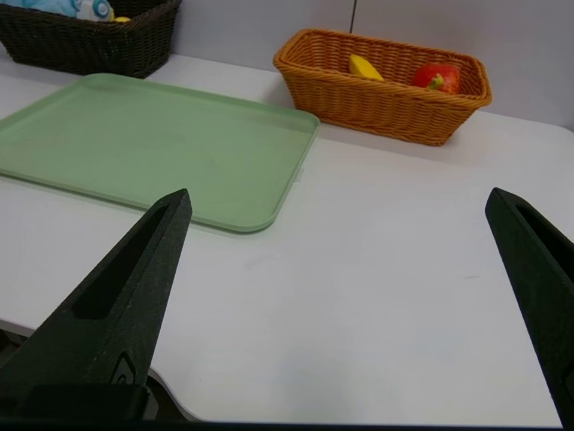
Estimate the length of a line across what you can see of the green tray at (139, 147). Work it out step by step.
Real size ≈ 38.2 cm
Opposite edges: (2, 118), (295, 177)
Size in pixels = √((295 − 2)² + (177 − 118)²) = 299 px
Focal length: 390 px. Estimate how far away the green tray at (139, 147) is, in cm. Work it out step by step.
Distance = focal length × real size / size in pixels = 390 × 38.2 / 299 = 49.8 cm
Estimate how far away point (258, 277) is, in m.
0.347
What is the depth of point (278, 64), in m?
0.509
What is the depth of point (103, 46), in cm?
56.1
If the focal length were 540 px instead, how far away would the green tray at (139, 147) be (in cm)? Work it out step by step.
Distance = focal length × real size / size in pixels = 540 × 38.2 / 299 = 69.0 cm
